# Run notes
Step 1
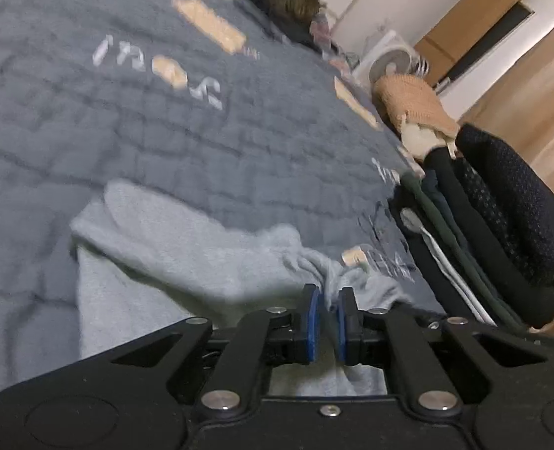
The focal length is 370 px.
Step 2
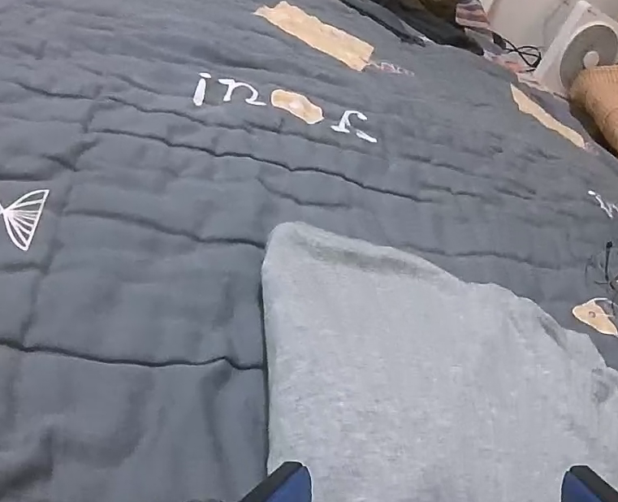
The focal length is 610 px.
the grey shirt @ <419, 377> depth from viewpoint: 10.5 inches
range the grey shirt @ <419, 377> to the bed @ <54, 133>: 11.7 inches
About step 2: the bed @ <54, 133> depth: 15.5 inches
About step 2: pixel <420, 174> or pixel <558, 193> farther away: pixel <558, 193>
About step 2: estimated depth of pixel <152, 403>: 10.1 inches
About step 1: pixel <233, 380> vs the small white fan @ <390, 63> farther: the small white fan @ <390, 63>
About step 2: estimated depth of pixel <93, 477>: 8.5 inches
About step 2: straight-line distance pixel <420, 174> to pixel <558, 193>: 9.8 inches
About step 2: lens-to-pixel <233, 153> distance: 18.8 inches
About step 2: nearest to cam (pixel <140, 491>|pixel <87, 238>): pixel <140, 491>
